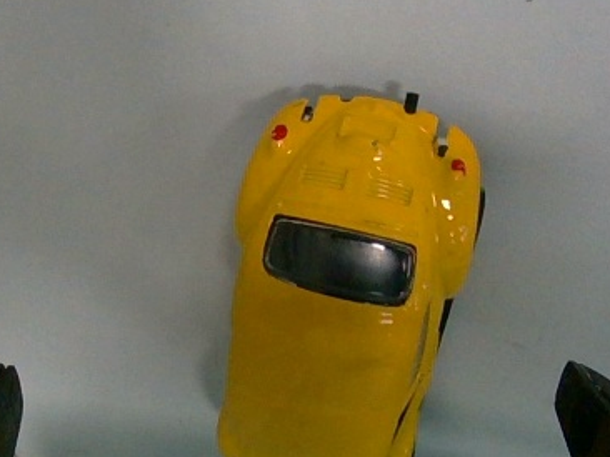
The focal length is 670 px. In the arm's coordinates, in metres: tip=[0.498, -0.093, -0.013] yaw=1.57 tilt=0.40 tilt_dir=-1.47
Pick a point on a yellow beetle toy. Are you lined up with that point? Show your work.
Yellow beetle toy: at (352, 304)
Where the gripper would land: (314, 292)
Gap right in the picture ≈ 0.007 m
Gap up in the picture ≈ 0.000 m
Picture right, in the arm's axes = (cos(yaw), sin(yaw)) = (cos(1.57), sin(1.57)) = (0.001, 1.000)
Picture up, in the arm's axes = (-sin(yaw), cos(yaw)) = (-1.000, 0.001)
Move = gap right · picture right + gap up · picture up = 0.007 · (0.001, 1.000) + 0.000 · (-1.000, 0.001) = (0.000, 0.007) m
Goal = tip + move = (0.498, -0.093) + (0.000, 0.007) = (0.498, -0.086) m
Length of the move = √(0.000² + 0.007²) = 0.007 m
Lined up (within 0.02 m)? 0.007 < 0.02, so yes
